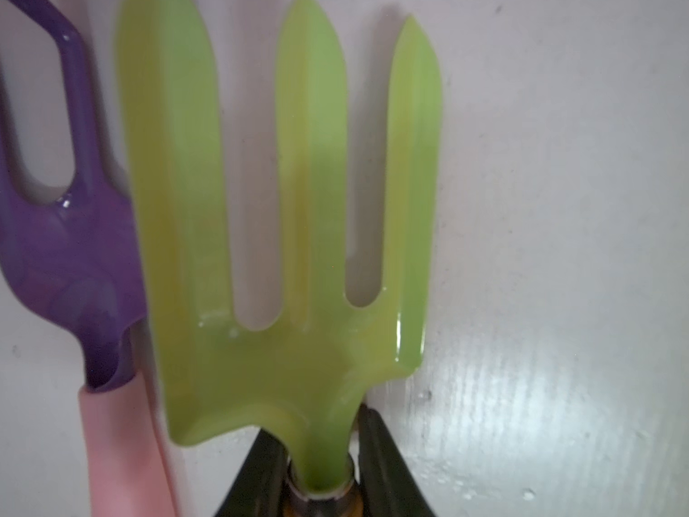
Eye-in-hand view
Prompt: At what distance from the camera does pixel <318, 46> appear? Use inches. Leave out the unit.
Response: 3.0

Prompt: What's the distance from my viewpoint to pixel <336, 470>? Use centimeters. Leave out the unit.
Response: 7.6

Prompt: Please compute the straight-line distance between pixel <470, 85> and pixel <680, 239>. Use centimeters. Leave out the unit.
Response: 6.5

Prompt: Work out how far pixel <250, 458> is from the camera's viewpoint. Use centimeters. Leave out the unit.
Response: 7.1

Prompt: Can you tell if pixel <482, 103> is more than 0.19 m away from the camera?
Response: no

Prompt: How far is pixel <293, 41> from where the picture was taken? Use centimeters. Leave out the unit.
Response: 7.7

